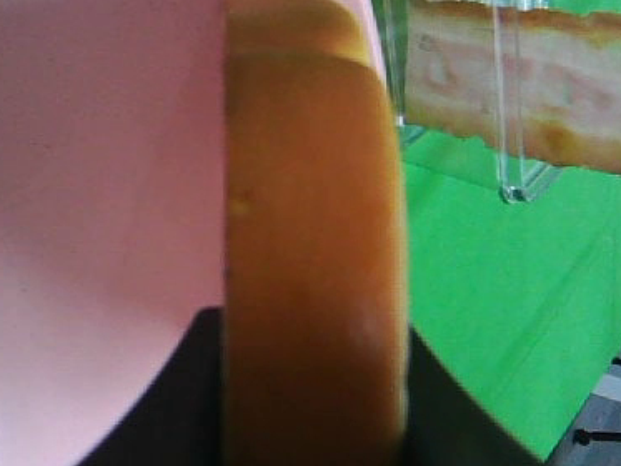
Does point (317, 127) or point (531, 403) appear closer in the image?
point (317, 127)

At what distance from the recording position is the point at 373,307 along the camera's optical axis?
8.1 centimetres

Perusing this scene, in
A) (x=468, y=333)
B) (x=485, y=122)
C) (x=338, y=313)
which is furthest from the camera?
(x=468, y=333)

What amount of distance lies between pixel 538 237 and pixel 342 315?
33.4 centimetres

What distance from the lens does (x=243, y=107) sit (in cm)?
8.3

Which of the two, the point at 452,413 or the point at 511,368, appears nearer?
the point at 452,413

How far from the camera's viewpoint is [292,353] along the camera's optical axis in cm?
8.0

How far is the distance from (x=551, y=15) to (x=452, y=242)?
12.6cm

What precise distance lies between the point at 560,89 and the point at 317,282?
0.16 meters

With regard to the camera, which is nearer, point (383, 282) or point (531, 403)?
point (383, 282)

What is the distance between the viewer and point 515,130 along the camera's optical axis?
0.764 feet

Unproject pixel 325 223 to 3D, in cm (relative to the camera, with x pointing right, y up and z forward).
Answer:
(0.1, 0.1, 8.1)

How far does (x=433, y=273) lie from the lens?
0.32m

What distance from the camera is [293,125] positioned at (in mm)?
83

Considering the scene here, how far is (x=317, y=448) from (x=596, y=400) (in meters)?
2.95

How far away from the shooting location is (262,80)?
0.09m

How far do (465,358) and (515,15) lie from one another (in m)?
0.18

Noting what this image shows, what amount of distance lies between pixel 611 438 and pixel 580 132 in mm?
2698

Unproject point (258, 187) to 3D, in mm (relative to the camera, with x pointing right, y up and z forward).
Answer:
(-5, 4, 81)

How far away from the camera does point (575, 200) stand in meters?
0.43

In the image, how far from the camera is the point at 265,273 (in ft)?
0.26

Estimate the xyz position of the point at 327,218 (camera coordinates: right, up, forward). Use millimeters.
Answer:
(2, 1, 81)

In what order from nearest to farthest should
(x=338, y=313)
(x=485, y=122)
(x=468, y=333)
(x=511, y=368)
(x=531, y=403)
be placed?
1. (x=338, y=313)
2. (x=485, y=122)
3. (x=468, y=333)
4. (x=511, y=368)
5. (x=531, y=403)
